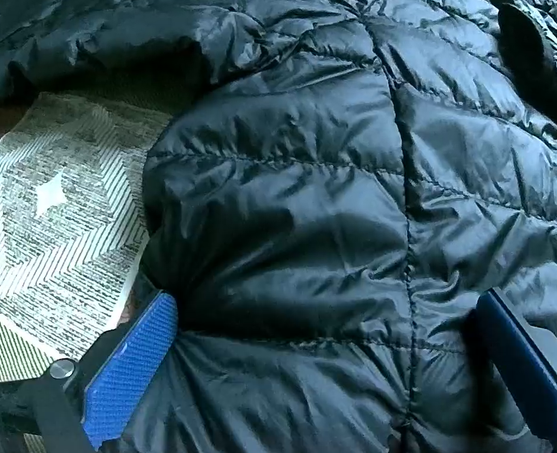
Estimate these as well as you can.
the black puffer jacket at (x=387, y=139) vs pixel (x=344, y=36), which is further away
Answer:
Pixel (x=344, y=36).
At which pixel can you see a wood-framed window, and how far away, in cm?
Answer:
No wood-framed window in view.
